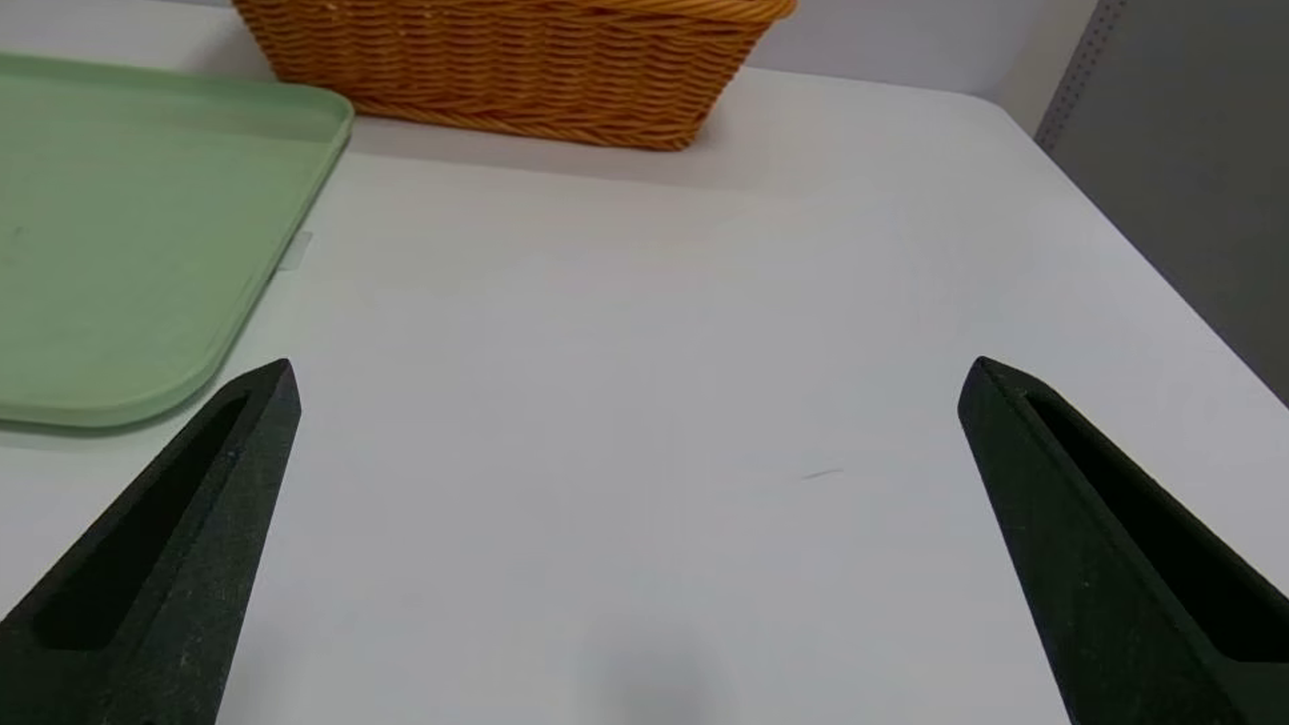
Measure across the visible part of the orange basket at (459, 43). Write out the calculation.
Actual span ≈ 24.6 cm
Opposite edges: (259, 43), (755, 43)
Span in pixels = 755 − 259 = 496 px
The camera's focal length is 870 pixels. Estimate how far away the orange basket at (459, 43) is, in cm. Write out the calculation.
Distance = focal length × actual span / span in pixels = 870 × 24.6 / 496 = 43.1 cm
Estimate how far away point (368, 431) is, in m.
0.275
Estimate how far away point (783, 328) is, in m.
0.344
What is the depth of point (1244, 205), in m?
0.675
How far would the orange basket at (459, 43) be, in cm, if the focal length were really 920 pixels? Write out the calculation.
Distance = focal length × actual span / span in pixels = 920 × 24.6 / 496 = 45.6 cm
